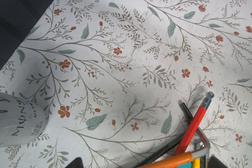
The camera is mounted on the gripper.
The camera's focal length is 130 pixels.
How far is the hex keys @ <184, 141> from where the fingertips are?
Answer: About 105mm
